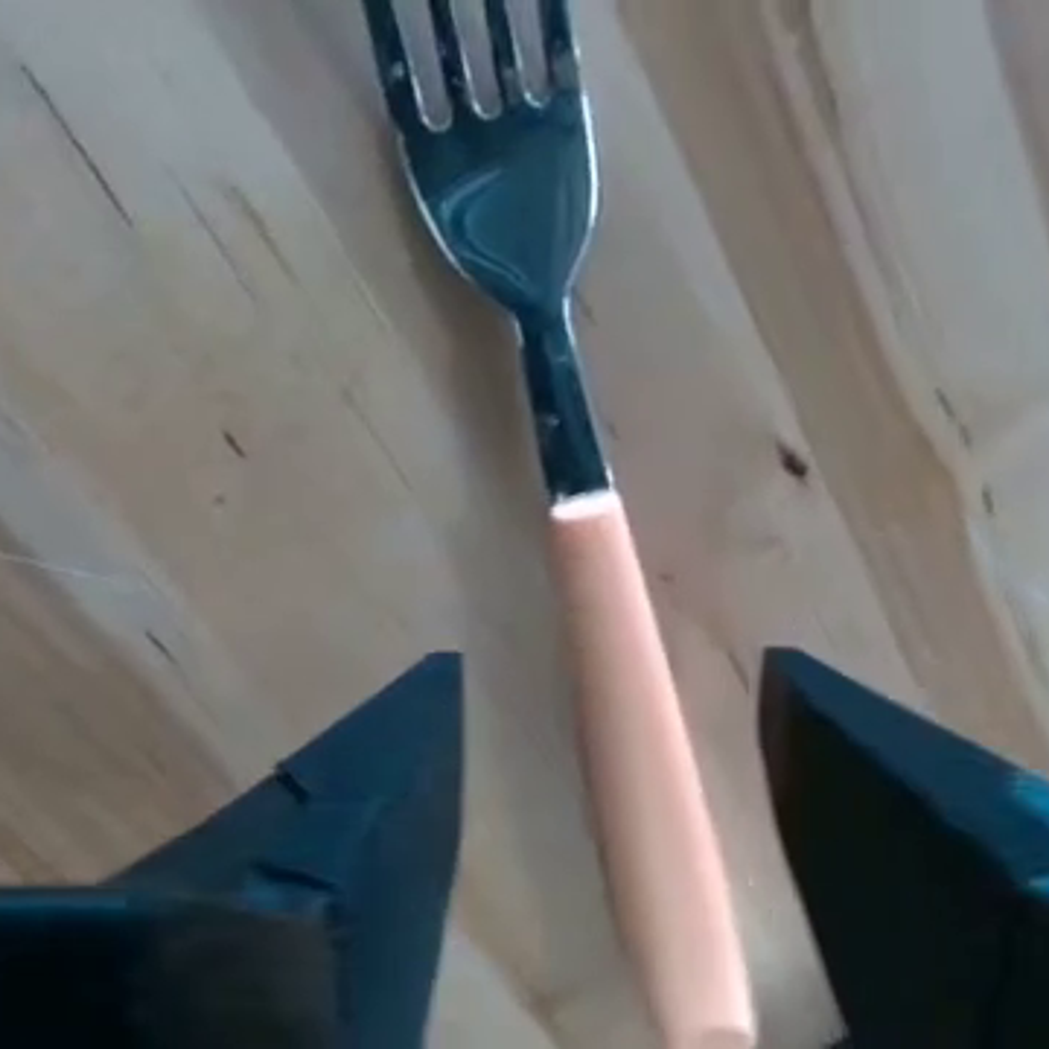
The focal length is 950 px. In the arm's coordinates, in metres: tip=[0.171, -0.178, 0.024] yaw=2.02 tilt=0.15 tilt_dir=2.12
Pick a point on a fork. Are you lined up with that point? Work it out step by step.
Fork: at (575, 555)
Where the gripper would land: (566, 573)
Error right in the picture ≈ 0.001 m
Error up in the picture ≈ 0.003 m
Picture right, in the arm's axes = (cos(yaw), sin(yaw)) = (cos(2.02), sin(2.02)) = (-0.434, 0.901)
Picture up, in the arm's axes = (-sin(yaw), cos(yaw)) = (-0.901, -0.434)
Move = error right × picture right + error up × picture up = 0.001 × (-0.434, 0.901) + 0.003 × (-0.901, -0.434) = (-0.003, 0.000) m
New position = tip + move = (0.171, -0.178) + (-0.003, 0.000) = (0.168, -0.178) m
Distance to move = √((-0.003)² + 0.000²) = 0.003 m
Lined up (within 0.02 m)? 0.003 < 0.02, so yes
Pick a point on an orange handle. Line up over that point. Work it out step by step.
Orange handle: at (639, 788)
Where the gripper would land: (566, 573)
Error right in the picture ≈ 0.012 m
Error up in the picture ≈ -0.037 m
Picture right, in the arm's axes = (cos(yaw), sin(yaw)) = (cos(2.02), sin(2.02)) = (-0.434, 0.901)
Picture up, in the arm's axes = (-sin(yaw), cos(yaw)) = (-0.901, -0.434)
Move = error right × picture right + error up × picture up = 0.012 × (-0.434, 0.901) + (-0.037) × (-0.901, -0.434) = (0.028, 0.027) m
New position = tip + move = (0.171, -0.178) + (0.028, 0.027) = (0.199, -0.151) m
Distance to move = √(0.028² + 0.027²) = 0.039 m
Lined up to begin with (within 0.02 m)? 0.039 ≥ 0.02, so no
